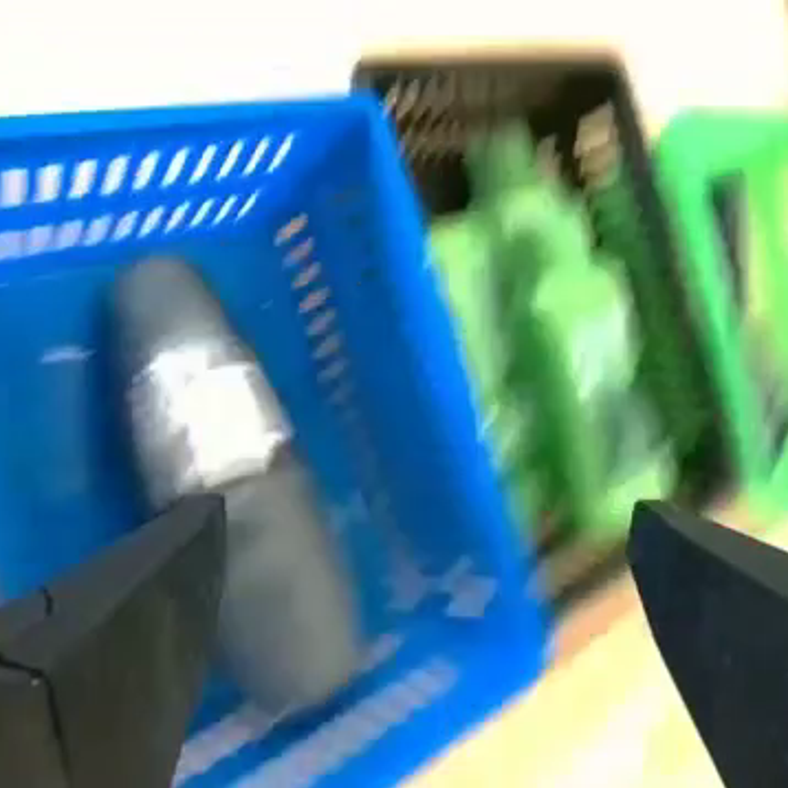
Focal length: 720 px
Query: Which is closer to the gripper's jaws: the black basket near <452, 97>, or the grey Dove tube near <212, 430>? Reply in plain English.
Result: It's the grey Dove tube that's closer.
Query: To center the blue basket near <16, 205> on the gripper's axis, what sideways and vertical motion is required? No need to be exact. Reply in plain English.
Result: The in-plane displacement from the gripper axis to the blue basket near <16, 205> amounts to 83 mm to the left and 44 mm up.
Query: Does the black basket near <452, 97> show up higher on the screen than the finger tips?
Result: Yes.
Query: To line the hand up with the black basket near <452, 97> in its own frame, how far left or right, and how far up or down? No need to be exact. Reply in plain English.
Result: Move 14 mm to the right and 68 mm up.
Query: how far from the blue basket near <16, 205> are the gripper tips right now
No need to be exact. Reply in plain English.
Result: Around 108 mm, I'd say.
